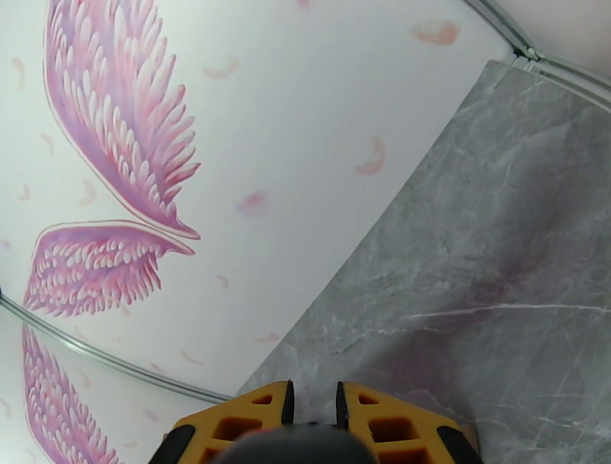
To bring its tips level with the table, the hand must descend 0.216 metres.
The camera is 0.265 metres above the table.
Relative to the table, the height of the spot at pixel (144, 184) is 0.395 metres.
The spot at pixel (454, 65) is 0.046 metres above the table.
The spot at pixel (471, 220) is 0.000 metres above the table.
